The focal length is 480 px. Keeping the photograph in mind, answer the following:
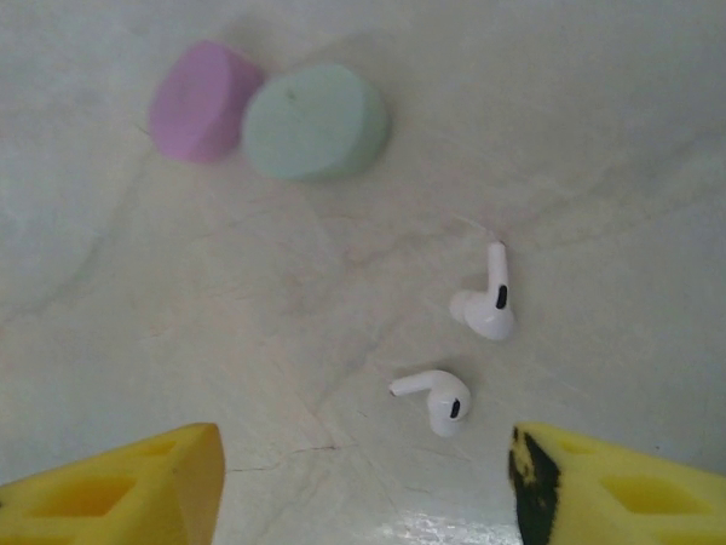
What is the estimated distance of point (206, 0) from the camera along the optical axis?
0.239 meters

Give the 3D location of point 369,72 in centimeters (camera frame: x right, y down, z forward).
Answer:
(0.3, -8.1, 19.2)

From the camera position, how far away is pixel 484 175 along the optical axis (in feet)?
0.557

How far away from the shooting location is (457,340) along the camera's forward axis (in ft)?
0.581

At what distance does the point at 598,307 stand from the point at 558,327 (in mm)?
14

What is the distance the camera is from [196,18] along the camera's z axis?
0.796 feet

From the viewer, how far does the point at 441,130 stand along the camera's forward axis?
0.582 feet

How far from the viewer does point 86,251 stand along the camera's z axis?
0.302 m

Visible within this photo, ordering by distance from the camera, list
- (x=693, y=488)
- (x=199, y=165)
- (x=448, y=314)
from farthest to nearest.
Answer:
(x=199, y=165)
(x=448, y=314)
(x=693, y=488)

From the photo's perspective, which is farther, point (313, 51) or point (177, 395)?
point (177, 395)

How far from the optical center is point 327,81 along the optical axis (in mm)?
172

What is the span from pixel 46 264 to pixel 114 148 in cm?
11.0

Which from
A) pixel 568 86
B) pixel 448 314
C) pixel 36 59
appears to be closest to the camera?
pixel 568 86

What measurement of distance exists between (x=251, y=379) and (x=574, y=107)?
18.0 centimetres

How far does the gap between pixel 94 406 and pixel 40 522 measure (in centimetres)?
28.4

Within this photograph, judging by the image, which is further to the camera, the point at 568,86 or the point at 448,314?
the point at 448,314

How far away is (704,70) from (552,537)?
13.6 cm

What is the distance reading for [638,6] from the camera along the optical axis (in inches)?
5.67

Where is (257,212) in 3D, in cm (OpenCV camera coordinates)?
(-5.0, -2.9, 22.6)

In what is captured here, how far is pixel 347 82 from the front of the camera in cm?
16.9

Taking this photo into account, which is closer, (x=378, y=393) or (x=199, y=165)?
(x=378, y=393)

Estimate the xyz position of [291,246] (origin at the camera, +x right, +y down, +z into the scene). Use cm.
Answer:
(-3.3, -1.2, 21.6)

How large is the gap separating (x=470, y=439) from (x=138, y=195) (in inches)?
8.74
